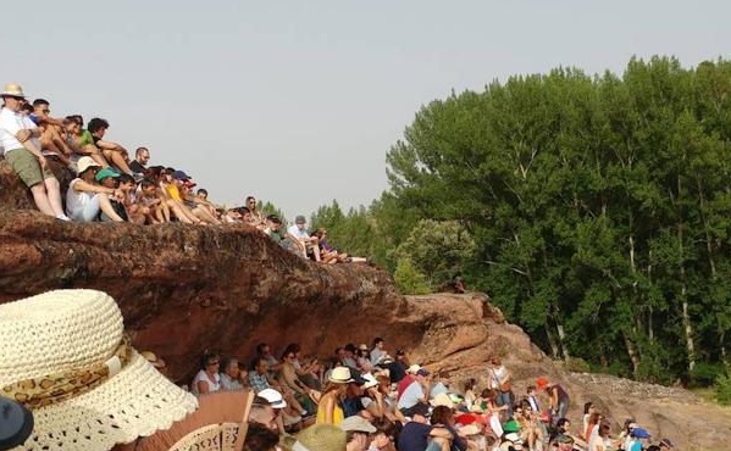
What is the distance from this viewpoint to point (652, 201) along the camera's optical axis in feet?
122

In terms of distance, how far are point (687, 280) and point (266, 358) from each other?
27.3m

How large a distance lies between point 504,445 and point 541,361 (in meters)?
14.6

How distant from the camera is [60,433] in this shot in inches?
81.2

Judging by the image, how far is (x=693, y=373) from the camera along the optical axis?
123 ft

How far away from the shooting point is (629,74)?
38.9m

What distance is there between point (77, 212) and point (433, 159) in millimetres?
33626

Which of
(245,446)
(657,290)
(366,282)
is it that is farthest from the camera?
(657,290)

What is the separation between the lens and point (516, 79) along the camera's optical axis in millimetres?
41707

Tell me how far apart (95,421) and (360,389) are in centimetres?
1187

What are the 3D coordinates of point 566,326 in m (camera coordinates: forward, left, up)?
(40.10, -8.88, -4.44)

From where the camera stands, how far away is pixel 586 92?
39.0 metres

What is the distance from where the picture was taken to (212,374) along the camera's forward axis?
41.4ft

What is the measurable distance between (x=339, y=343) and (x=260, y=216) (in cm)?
339

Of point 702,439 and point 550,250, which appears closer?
point 702,439

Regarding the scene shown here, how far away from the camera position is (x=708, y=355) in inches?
1528

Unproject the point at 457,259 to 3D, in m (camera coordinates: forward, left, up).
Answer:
(42.45, -4.25, -1.57)

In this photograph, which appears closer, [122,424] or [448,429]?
[122,424]

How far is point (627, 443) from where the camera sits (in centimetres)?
1706

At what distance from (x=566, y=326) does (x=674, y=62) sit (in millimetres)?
12006

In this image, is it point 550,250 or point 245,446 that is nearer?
point 245,446

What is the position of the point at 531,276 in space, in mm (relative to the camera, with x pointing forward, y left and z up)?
(40363, -7343, -2248)

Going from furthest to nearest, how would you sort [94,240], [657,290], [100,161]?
[657,290] → [100,161] → [94,240]
